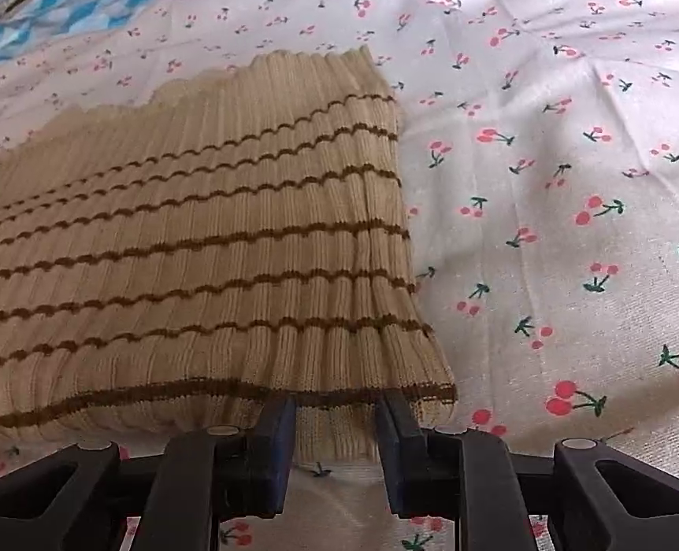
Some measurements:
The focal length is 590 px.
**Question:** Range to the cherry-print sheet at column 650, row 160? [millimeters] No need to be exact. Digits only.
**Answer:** 219

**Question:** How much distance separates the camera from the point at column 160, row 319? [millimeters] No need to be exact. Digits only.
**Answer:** 201

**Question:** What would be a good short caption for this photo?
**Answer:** A robot gripper reaches toward a striped ribbed knit garment lying on a patterned cloth.

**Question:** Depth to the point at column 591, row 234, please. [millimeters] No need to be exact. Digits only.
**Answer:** 196

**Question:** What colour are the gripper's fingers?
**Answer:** Black

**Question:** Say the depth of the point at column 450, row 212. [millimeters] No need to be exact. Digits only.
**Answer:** 244

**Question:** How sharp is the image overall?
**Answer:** Somewhat soft and grainy

